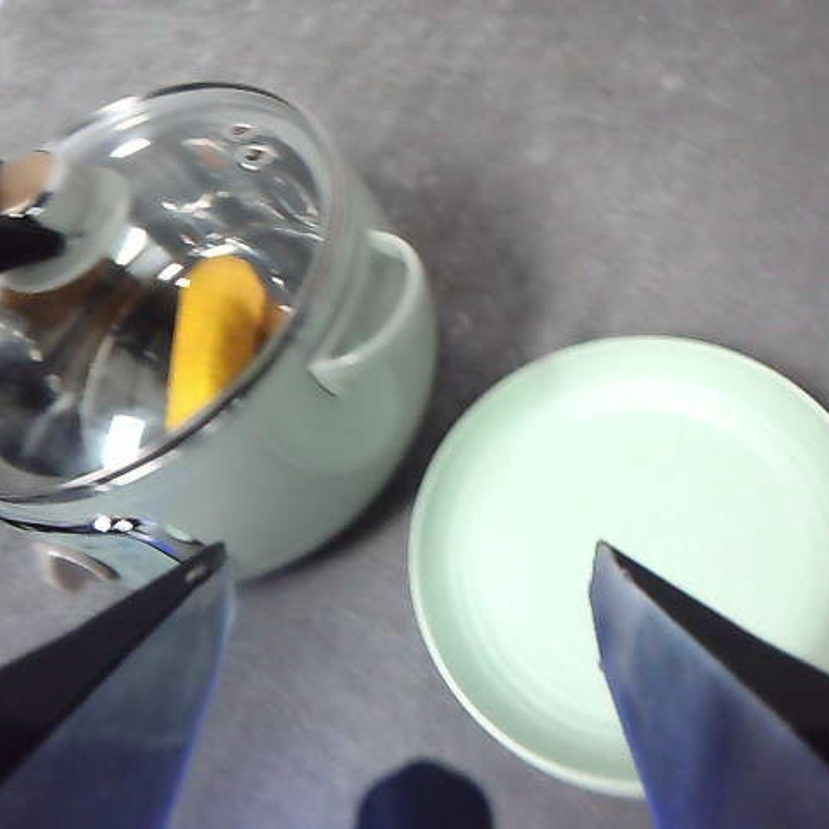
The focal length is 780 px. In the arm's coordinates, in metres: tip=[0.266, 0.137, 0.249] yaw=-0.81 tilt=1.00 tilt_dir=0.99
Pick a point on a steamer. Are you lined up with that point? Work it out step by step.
Steamer: pixel (349, 417)
Going straight down, the gripper lands at: (586, 773)
Error right in the image ≈ -0.083 m
Error up in the image ≈ 0.142 m
Image right, in the arm's axes = (cos(yaw), sin(yaw)) = (cos(-0.81), sin(-0.81)) = (0.689, -0.724)
Image up, in the arm's axes = (-sin(yaw), cos(yaw)) = (0.724, 0.689)
Move = error right × image right + error up × image up = -0.083 × (0.689, -0.724) + 0.142 × (0.724, 0.689) = (0.046, 0.158) m
New position = tip + move = (0.266, 0.137) + (0.046, 0.158) = (0.312, 0.295) m
Length of the move = √(0.046² + 0.158²) = 0.165 m
Lined up (within 0.02 m)? 0.165 ≥ 0.02, so no
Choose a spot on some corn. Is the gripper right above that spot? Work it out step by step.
Corn: pixel (218, 337)
Going straight down, the gripper lands at: (586, 773)
Error right in the image ≈ -0.159 m
Error up in the image ≈ 0.207 m
Image right, in the arm's axes = (cos(yaw), sin(yaw)) = (cos(-0.81), sin(-0.81)) = (0.689, -0.724)
Image up, in the arm's axes = (-sin(yaw), cos(yaw)) = (0.724, 0.689)
Move = error right × image right + error up × image up = -0.159 × (0.689, -0.724) + 0.207 × (0.724, 0.689) = (0.040, 0.258) m
New position = tip + move = (0.266, 0.137) + (0.040, 0.258) = (0.306, 0.395) m
Length of the move = √(0.040² + 0.258²) = 0.261 m
Lined up (within 0.02 m)? 0.261 ≥ 0.02, so no
